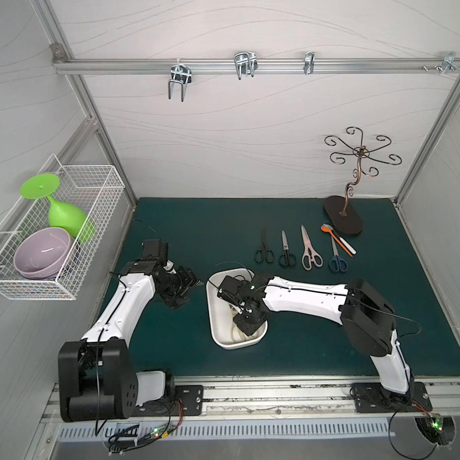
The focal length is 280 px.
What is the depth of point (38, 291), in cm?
57.9
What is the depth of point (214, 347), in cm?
80.1
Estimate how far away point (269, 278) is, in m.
0.637
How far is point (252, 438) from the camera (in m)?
0.705
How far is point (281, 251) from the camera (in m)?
1.070
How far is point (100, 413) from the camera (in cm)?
41.4
